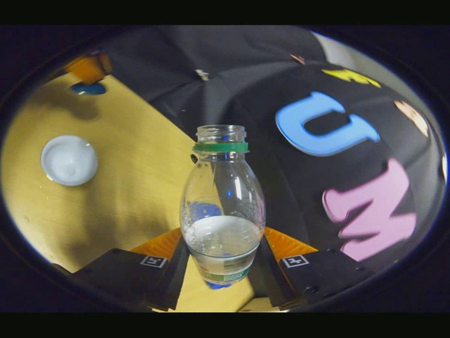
Measured across, the bottle at column 223, row 207 comes to 5.8 centimeters.
The camera is separated from the bottle at column 223, row 207 by 9.3 centimeters.
